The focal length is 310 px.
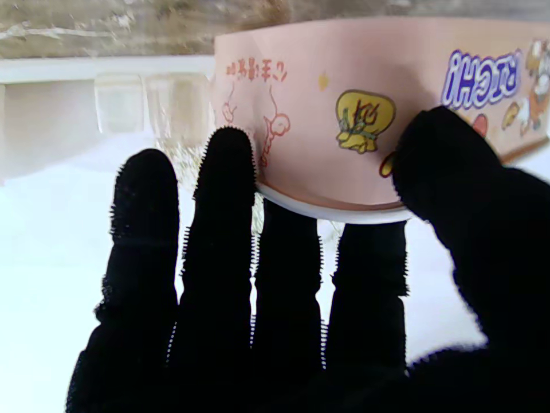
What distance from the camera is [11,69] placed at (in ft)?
1.36

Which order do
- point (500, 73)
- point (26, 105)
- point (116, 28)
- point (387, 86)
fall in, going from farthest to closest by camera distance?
1. point (26, 105)
2. point (116, 28)
3. point (500, 73)
4. point (387, 86)

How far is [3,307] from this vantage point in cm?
51.1

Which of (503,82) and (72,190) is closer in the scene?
(503,82)

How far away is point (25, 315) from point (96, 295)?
0.419 ft

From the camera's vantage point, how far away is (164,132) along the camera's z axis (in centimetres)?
46.2

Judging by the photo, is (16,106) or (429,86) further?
(16,106)

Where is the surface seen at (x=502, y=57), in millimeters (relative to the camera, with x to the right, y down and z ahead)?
(84, -55, 114)

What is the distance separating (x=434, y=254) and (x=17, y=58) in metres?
0.61

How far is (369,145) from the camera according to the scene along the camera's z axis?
0.10 meters

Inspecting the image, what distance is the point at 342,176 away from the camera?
9.8 cm

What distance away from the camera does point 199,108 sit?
1.494 feet

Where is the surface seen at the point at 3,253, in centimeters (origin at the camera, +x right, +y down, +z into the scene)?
(-43.3, 7.5, 50.1)

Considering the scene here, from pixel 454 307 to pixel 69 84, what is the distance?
67.7 cm

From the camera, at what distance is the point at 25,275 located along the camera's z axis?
0.50 meters

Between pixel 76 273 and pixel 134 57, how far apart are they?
0.34 m

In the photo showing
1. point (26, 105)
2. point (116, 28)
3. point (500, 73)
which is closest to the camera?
point (500, 73)

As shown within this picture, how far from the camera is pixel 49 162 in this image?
48.0 cm

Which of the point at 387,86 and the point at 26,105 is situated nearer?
the point at 387,86

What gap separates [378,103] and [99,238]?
0.51m

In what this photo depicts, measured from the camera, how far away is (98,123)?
46.8cm

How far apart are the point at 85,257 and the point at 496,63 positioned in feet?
1.81

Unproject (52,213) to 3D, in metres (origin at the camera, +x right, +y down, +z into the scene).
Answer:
(-0.344, 0.010, 0.488)
